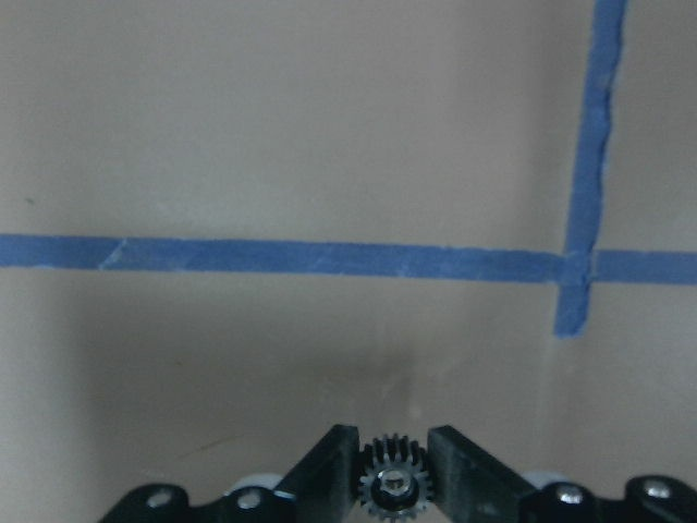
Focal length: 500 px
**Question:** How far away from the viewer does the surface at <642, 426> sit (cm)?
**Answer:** 16.7 centimeters

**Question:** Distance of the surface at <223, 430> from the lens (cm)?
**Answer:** 16.7 centimeters

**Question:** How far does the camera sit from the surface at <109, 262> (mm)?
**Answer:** 157 millimeters

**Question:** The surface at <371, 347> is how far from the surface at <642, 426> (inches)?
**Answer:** 3.7 inches

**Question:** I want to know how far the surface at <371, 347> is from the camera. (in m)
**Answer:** 0.162 meters

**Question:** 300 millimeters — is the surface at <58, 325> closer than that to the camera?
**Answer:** yes

